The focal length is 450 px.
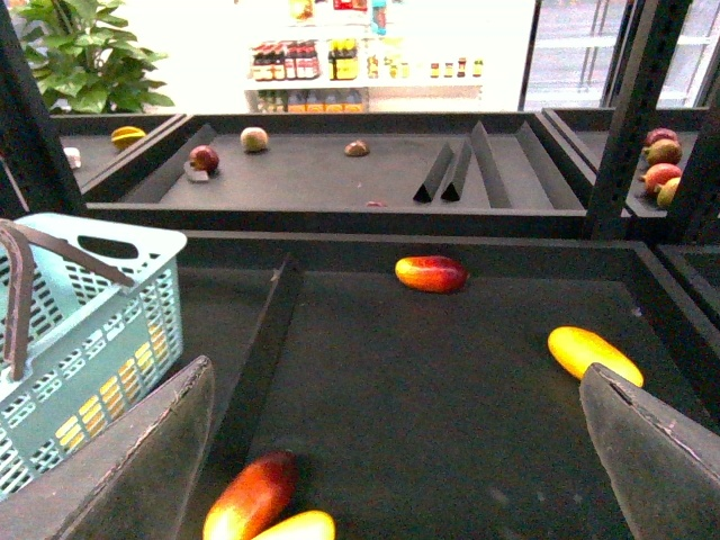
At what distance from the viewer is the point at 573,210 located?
884mm

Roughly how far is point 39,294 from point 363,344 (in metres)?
0.497

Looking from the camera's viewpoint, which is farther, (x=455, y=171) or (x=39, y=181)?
(x=455, y=171)

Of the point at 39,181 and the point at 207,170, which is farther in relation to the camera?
the point at 207,170

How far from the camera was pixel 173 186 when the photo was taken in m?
1.229

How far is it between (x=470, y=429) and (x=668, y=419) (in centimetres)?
51.8

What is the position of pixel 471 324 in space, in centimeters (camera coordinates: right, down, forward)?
(17.9, 7.9, 72.1)

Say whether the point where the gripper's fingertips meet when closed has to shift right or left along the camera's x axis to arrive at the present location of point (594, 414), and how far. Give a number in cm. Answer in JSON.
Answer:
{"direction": "right", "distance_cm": 4.1}

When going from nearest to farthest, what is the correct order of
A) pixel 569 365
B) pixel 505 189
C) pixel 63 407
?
pixel 63 407
pixel 569 365
pixel 505 189

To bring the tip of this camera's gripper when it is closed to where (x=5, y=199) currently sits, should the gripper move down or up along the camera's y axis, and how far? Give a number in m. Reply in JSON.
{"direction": "up", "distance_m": 0.160}

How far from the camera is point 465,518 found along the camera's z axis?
18.53 inches

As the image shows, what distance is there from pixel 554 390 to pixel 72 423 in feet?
1.902

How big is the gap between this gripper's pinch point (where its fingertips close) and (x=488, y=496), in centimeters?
46.7

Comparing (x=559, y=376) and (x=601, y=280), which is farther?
(x=601, y=280)

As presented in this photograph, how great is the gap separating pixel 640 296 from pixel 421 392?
0.419 metres

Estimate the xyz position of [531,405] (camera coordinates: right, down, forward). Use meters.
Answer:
(0.225, 0.171, 0.586)

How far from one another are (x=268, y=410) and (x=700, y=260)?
2.434 feet

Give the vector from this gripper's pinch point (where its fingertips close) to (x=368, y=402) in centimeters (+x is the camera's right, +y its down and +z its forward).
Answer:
(0.3, 14.7, 50.0)

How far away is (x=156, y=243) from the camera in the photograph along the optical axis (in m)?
0.578

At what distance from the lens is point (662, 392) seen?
0.595 meters

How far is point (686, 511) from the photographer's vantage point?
72 mm

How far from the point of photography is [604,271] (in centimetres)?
79.6

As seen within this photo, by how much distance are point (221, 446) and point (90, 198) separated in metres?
0.846

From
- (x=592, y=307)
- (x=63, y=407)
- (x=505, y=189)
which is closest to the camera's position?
(x=63, y=407)

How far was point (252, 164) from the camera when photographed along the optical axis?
134.6 cm

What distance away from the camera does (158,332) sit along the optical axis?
0.589 metres

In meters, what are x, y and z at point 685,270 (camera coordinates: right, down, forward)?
(0.514, -0.008, 0.701)
